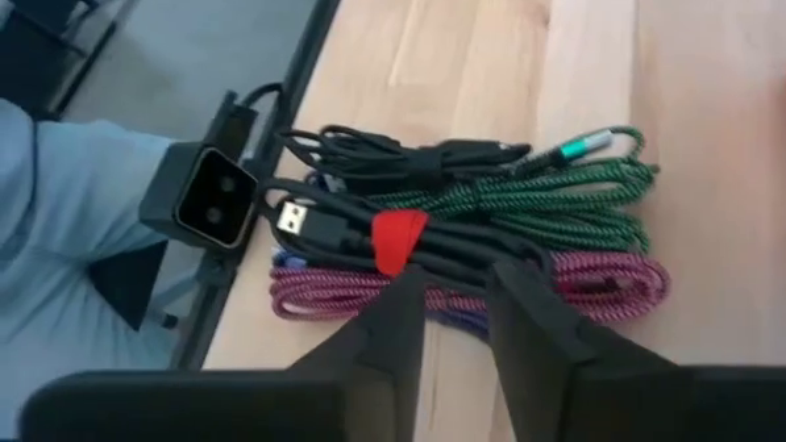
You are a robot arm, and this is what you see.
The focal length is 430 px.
**how far sideways is the red strap from the tool tip
Use cm. Digits only. Use signs: + is right.**
-1.9

**if the hand moves 2 cm straight ahead, does it still fall short of the red strap
Answer yes or no.**
yes

